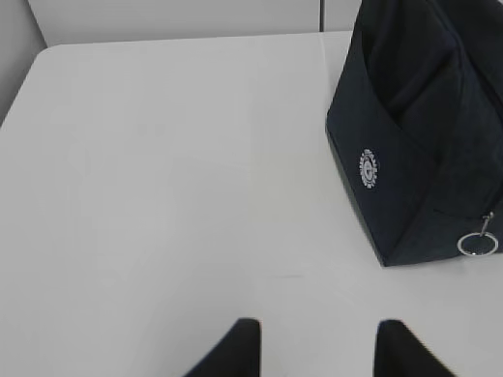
the white round logo range from camera - 38.0 cm.
the white round logo side-to-side offset - Right: 4.3 cm.
